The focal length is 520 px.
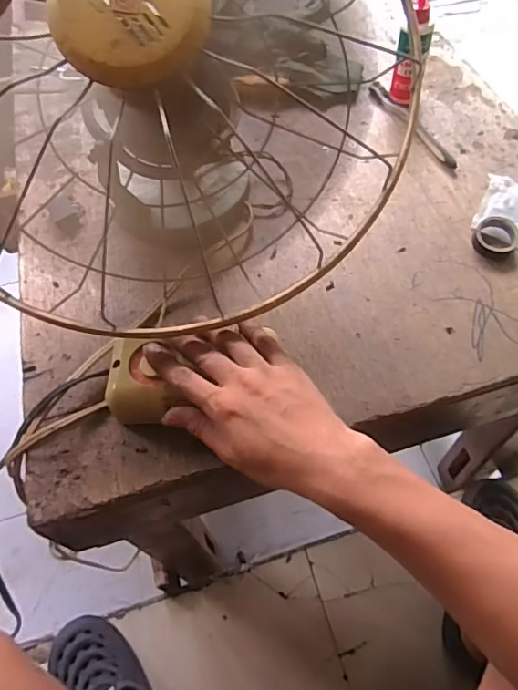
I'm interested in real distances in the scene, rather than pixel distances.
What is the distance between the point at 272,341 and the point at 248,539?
0.727m

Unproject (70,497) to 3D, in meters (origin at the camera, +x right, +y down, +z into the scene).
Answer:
(-0.157, 0.124, 0.449)

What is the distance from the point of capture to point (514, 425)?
2.457 feet

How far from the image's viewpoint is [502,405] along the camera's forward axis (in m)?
0.533

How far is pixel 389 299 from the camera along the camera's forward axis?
519 mm

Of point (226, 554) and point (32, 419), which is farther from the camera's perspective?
point (226, 554)

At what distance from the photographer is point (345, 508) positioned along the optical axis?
1.172 ft

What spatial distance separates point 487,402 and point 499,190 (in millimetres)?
247

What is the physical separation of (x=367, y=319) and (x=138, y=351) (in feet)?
0.729

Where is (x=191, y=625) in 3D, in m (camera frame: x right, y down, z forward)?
(-0.101, 0.423, 0.843)

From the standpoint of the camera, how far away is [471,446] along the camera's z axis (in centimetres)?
88.0

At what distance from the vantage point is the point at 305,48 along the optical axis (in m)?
0.679

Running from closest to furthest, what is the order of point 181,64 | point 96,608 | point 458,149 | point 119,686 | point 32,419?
point 181,64, point 32,419, point 458,149, point 119,686, point 96,608

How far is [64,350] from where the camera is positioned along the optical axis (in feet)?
1.685

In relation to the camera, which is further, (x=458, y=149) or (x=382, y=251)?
(x=458, y=149)

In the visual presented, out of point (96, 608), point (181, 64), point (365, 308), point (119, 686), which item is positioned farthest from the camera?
point (96, 608)

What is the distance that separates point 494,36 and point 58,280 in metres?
2.135

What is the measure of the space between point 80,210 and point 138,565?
2.387 ft

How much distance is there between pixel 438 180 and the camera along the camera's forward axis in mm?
595

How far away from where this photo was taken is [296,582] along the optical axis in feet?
2.846

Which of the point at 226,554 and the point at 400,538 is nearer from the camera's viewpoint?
the point at 400,538

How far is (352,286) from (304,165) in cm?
18.7

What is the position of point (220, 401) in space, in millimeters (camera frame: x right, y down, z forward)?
(-28, 40, 391)
